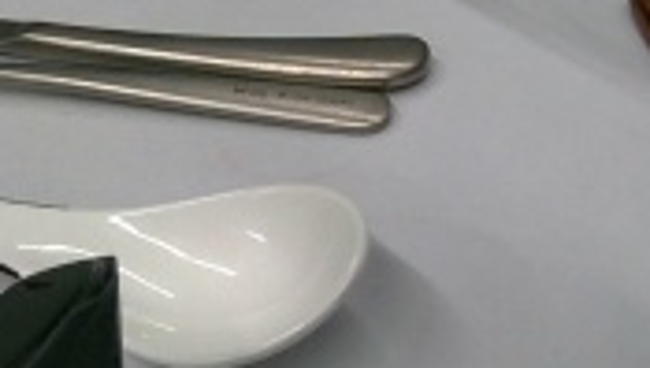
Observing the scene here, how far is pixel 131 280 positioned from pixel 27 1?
0.429ft

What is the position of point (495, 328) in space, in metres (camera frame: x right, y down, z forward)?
(0.031, 0.027, 0.146)

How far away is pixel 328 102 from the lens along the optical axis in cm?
19.2

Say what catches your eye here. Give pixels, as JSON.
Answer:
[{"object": "white spoon", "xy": [117, 250]}]

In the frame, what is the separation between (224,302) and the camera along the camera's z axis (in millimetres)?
136

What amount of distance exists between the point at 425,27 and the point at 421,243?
73mm

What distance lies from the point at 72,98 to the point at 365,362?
0.359 feet

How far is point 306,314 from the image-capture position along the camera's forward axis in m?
0.127

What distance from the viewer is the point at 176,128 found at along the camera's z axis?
196mm

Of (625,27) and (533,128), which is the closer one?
(533,128)

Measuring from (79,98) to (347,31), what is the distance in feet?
0.232

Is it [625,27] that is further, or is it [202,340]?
[625,27]

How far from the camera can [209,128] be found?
0.639ft

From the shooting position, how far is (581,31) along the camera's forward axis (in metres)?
0.204

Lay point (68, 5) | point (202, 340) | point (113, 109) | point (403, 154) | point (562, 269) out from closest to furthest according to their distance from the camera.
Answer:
point (202, 340) → point (562, 269) → point (403, 154) → point (113, 109) → point (68, 5)

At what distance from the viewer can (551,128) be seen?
0.596ft

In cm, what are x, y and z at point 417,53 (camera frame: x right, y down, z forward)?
(2.2, -3.1, 19.7)

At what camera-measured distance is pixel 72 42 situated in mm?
218
